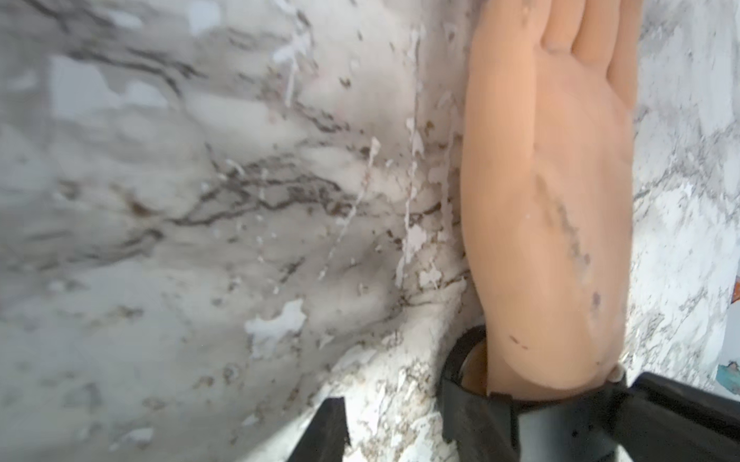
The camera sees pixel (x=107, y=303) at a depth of 0.075 meters.
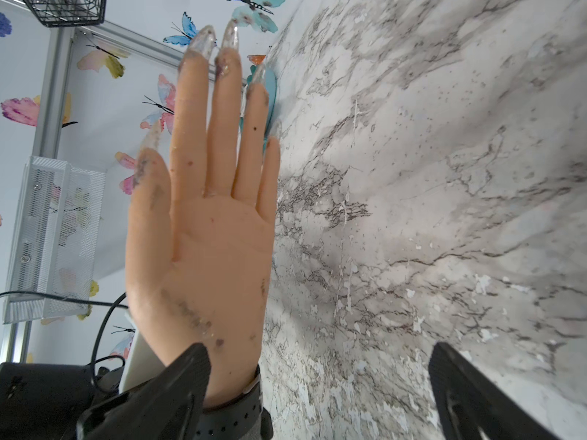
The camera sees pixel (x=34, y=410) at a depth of 0.182 meters.
